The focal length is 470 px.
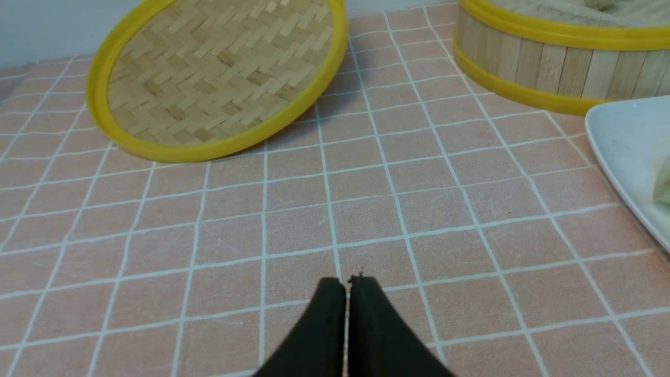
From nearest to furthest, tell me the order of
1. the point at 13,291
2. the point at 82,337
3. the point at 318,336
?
the point at 318,336 → the point at 82,337 → the point at 13,291

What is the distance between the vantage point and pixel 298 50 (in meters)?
0.45

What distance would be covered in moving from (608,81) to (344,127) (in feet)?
0.69

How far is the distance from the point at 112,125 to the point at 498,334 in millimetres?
369

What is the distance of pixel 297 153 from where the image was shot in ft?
1.30

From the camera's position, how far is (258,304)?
0.29m

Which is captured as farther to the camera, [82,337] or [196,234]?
[196,234]

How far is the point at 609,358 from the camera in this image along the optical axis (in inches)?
9.45

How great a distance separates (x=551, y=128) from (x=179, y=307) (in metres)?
0.31

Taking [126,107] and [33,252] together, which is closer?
[33,252]

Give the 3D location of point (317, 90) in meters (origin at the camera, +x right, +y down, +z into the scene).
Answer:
(-0.016, -0.088, 0.401)

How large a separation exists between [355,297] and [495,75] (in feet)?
1.22

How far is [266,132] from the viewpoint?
15.36 inches

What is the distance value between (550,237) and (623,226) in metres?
0.05

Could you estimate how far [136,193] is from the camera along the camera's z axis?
37.6 cm

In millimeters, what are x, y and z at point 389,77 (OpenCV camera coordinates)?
(53, -118, 475)

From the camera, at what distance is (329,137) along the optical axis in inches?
16.08

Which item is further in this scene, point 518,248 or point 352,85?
point 352,85

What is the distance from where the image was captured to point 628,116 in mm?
356

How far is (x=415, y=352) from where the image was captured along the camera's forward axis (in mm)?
81

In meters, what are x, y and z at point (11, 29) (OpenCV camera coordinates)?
(-0.386, -0.196, 0.561)

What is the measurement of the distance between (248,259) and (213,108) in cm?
18.8

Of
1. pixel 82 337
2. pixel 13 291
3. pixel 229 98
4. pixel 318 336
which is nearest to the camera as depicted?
pixel 318 336
